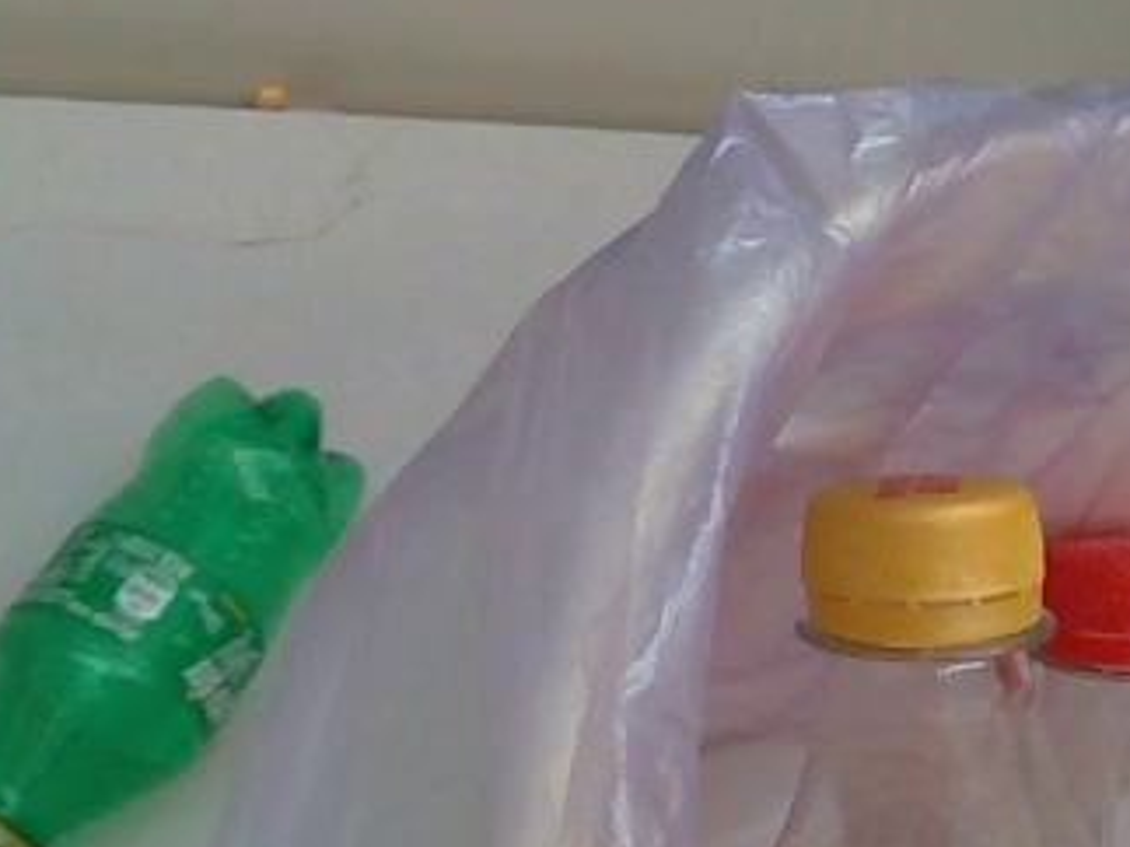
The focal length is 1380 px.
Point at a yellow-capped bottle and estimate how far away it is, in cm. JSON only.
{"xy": [932, 817], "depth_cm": 18.4}
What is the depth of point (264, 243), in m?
0.493
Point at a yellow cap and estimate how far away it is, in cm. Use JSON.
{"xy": [914, 561], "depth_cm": 17.4}
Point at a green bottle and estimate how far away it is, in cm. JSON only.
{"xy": [124, 656], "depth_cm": 33.3}
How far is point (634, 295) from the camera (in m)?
0.117
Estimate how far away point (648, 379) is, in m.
0.105
